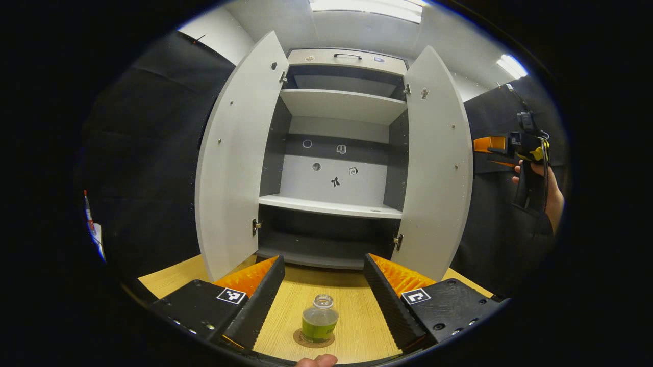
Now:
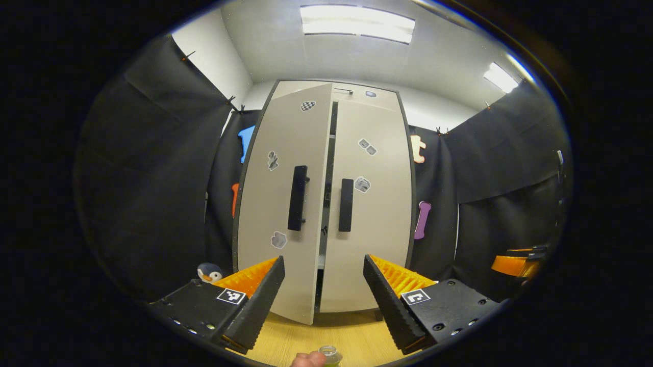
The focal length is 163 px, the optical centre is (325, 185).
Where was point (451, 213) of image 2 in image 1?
hidden
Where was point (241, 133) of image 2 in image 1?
hidden
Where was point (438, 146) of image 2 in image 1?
hidden
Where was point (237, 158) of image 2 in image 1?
hidden
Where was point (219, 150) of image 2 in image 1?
hidden
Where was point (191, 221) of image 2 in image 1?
hidden
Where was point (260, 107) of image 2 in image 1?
hidden
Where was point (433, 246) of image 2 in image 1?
hidden
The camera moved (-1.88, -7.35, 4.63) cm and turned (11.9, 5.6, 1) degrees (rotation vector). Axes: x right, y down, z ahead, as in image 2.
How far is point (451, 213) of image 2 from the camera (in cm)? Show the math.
Same point in image 1: hidden, so can't triangulate
Estimated depth ≈ 84.9 cm
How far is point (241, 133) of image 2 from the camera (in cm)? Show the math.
Same point in image 1: hidden, so can't triangulate
Estimated depth ≈ 104.5 cm
